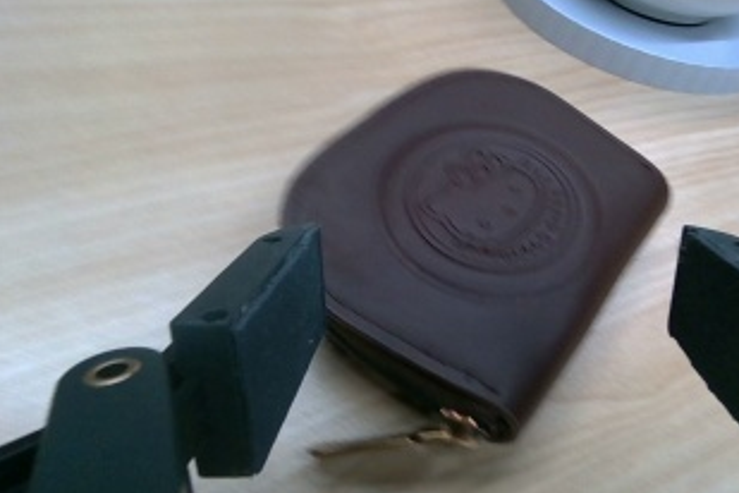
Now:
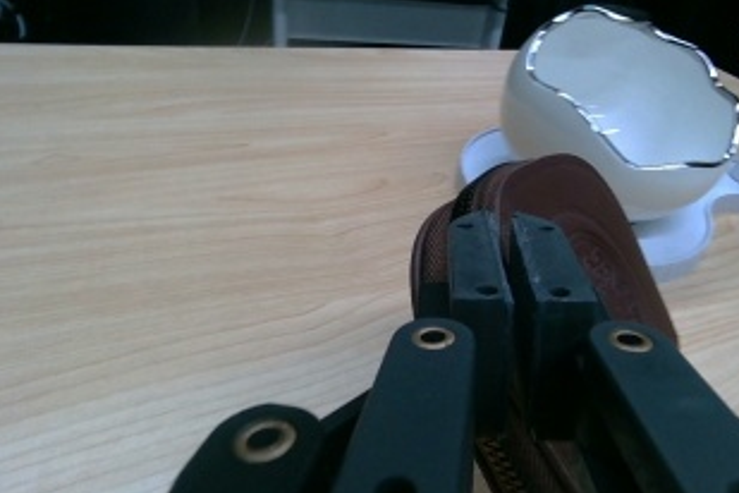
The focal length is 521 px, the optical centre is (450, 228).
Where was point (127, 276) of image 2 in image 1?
[103, 56]
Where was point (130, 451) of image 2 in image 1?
[129, 243]
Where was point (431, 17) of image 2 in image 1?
out of view
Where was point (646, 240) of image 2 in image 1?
[721, 42]
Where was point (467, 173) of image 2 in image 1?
out of view
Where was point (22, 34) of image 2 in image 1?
out of view
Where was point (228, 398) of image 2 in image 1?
[240, 192]
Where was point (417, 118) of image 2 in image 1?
out of view
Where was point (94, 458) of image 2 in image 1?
[87, 249]
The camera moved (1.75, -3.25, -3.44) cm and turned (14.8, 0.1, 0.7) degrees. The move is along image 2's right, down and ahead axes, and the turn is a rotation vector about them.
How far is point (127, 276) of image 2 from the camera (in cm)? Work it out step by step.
Match in image 1: (103, 56)
Lens distortion: small
Without the rotation = (103, 56) rotated by (-14.8, -0.1, -0.7) degrees = (117, 200)
Parallax in y = 200 - 276 = -76 px
Pixels from centre = 200 - 228 = -28 px
Depth = (focal length * move down - pixels from centre * move ahead) / parallax = (521 * (-3.25) - (-28) * (-3.44)) / (-76) = (-1693.25 - 96.32) / (-76) = -1789.57 / (-76) = 23.5 cm
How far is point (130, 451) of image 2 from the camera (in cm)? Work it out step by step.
Match in image 1: (129, 243)
Lens distortion: small
Without the rotation = (129, 243) rotated by (-14.8, -0.1, -0.7) degrees = (115, 386)
Parallax in y = 386 - 451 = -65 px
Pixels from centre = 386 - 228 = 158 px
Depth = (focal length * move down - pixels from centre * move ahead) / parallax = (521 * (-3.25) - 158 * (-3.44)) / (-65) = (-1693.25 - (-543.52)) / (-65) = -1149.73 / (-65) = 17.7 cm
